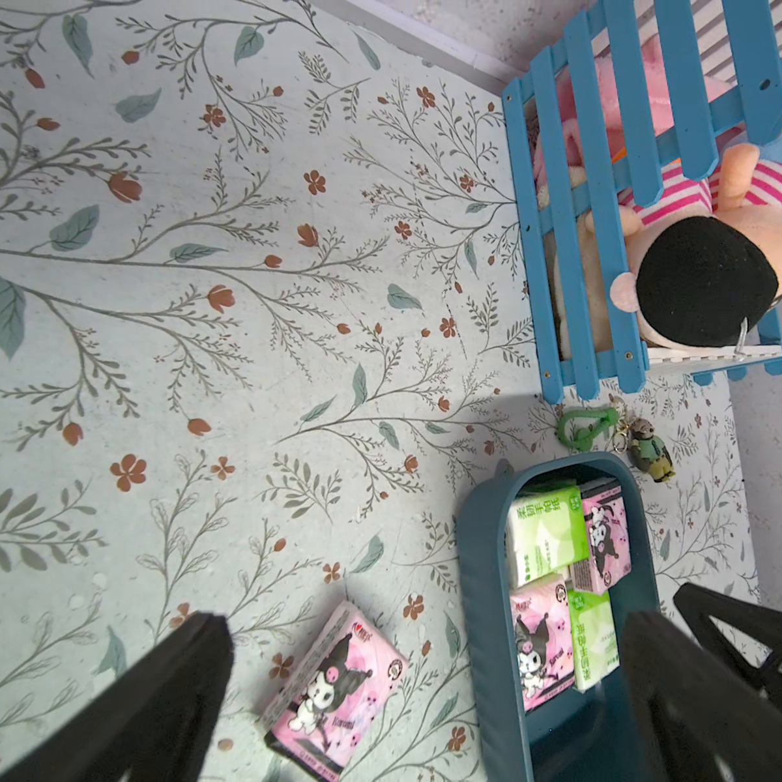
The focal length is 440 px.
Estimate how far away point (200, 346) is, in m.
0.27
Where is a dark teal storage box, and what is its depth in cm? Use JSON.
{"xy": [574, 739], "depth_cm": 36.9}
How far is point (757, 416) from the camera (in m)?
0.65
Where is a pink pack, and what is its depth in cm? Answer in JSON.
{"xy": [322, 712], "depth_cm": 24.5}
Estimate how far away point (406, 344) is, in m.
0.34
